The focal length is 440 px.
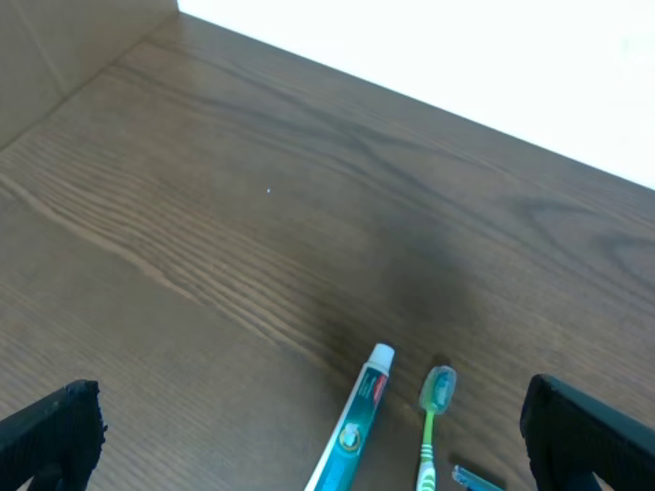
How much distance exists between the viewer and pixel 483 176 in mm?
489

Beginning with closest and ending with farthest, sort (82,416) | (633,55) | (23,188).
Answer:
(82,416)
(633,55)
(23,188)

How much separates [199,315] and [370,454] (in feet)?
0.589

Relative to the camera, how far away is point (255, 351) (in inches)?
14.52

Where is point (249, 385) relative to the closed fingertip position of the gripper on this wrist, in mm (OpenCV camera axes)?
(-58, 79, 259)

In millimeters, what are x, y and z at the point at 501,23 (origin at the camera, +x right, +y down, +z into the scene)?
(169, -217, 439)

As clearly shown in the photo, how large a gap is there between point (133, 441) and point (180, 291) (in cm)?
12.7

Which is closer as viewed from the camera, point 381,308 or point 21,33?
point 381,308

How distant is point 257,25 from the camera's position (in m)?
0.576

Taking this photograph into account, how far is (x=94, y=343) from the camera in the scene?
1.188 feet

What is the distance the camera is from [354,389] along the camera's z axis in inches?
13.51

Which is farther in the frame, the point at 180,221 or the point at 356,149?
the point at 356,149

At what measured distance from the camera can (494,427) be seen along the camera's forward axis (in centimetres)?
35.2

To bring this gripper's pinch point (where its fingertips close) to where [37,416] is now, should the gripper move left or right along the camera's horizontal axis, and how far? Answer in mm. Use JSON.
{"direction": "left", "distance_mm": 43}

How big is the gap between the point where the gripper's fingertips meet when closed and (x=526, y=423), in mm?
49

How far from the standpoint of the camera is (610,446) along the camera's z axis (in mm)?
71

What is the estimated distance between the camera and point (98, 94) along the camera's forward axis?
0.519 meters

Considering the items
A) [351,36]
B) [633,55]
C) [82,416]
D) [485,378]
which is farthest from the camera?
[351,36]

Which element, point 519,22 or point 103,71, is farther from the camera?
point 103,71

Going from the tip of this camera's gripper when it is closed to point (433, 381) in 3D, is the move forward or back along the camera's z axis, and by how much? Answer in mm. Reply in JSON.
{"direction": "forward", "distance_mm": 256}

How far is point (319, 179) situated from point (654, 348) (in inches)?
13.44

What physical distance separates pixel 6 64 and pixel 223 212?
0.892 feet

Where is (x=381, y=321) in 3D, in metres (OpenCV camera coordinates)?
(0.046, 0.066, 0.392)

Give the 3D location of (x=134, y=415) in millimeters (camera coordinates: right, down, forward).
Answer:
(-151, 132, 335)

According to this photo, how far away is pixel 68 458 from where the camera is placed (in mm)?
80

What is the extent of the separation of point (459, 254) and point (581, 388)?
0.150 metres

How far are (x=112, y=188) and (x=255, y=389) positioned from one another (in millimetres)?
259
